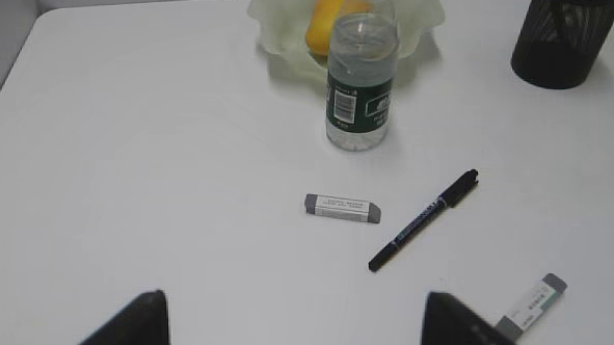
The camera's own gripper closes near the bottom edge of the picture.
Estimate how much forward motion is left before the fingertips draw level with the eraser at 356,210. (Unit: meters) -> 0.299 m.
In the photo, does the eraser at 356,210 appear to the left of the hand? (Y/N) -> N.
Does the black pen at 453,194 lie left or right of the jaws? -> Right.
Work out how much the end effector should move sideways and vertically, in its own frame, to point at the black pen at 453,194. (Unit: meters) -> 0.142 m to the right, 0.084 m down.
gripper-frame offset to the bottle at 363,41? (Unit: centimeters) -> 6.0 cm to the right, 4.1 cm up, 32.4 cm forward.
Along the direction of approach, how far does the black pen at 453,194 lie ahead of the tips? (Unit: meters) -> 0.311 m.
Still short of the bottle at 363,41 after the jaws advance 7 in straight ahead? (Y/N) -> Y.
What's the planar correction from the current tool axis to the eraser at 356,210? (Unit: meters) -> 0.059 m to the right, 0.094 m down.
